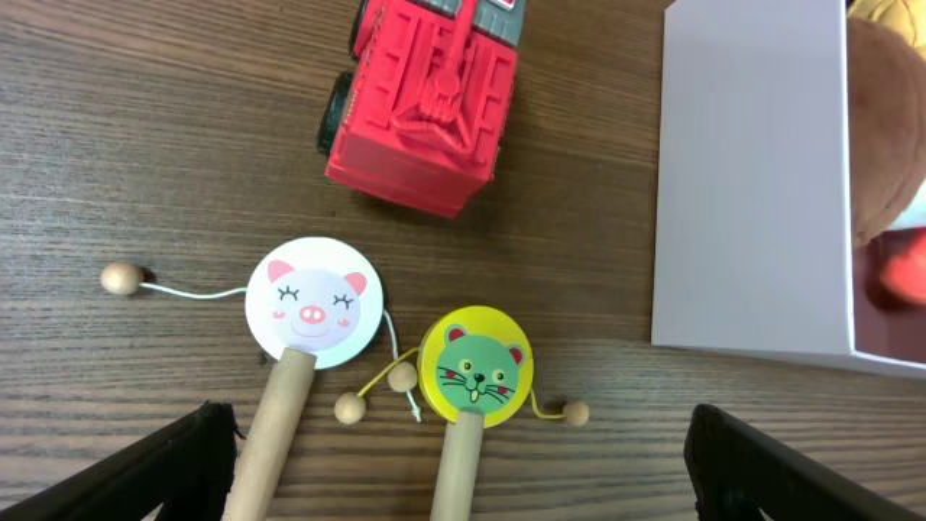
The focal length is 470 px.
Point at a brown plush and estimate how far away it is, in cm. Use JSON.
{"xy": [886, 62], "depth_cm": 18.5}
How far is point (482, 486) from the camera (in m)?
0.195
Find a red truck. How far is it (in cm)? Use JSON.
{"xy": [415, 110], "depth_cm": 13.3}
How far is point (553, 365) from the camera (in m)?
0.214
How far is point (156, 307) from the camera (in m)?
0.163
